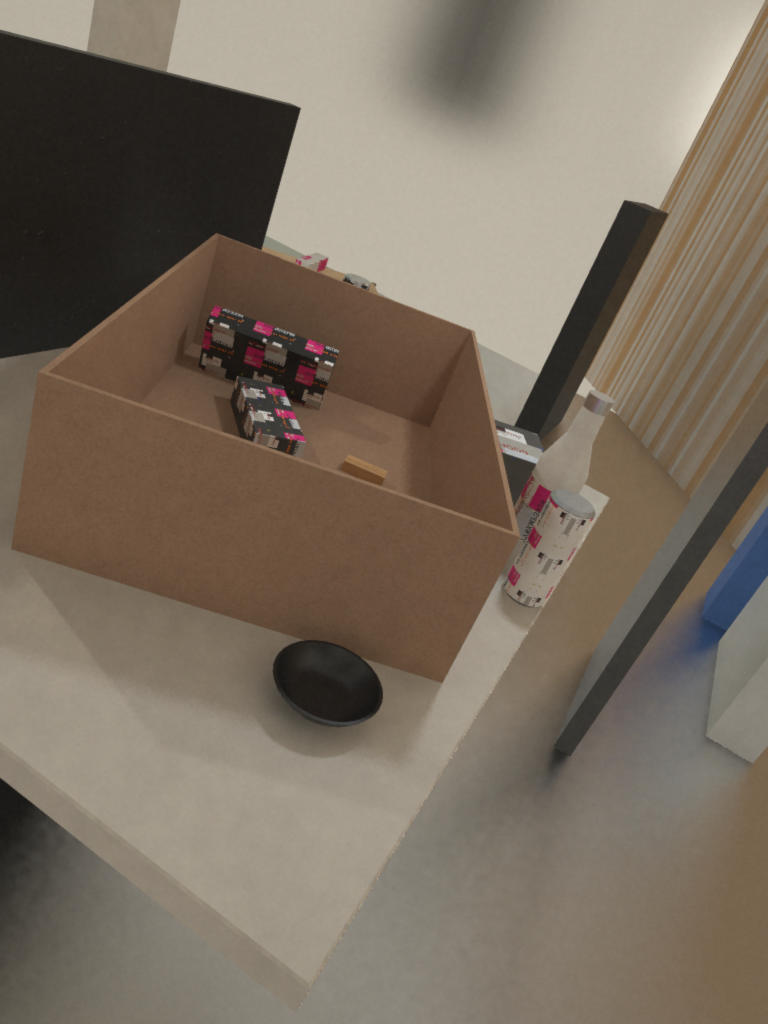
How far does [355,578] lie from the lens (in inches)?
26.54

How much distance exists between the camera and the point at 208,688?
2.032 ft

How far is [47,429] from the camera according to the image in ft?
2.023

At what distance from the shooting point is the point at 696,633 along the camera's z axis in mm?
3023

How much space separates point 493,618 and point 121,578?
0.390 meters

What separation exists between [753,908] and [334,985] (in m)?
1.131

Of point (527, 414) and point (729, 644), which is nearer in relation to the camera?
point (729, 644)

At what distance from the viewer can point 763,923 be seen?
1896 millimetres

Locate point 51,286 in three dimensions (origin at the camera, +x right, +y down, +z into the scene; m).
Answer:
(-0.438, -0.297, 1.030)

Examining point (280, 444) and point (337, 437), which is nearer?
point (280, 444)

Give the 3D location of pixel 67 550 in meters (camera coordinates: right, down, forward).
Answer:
(-0.272, 0.033, 0.672)

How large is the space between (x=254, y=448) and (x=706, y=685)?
2.526m

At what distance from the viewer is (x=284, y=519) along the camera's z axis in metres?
0.648

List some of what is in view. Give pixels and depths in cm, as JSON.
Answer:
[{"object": "can", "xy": [548, 548], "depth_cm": 85.3}]

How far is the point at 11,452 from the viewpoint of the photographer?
0.792m

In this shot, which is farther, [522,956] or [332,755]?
[522,956]

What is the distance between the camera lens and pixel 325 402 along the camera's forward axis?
1.180 meters

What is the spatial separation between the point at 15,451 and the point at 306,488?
13.97 inches
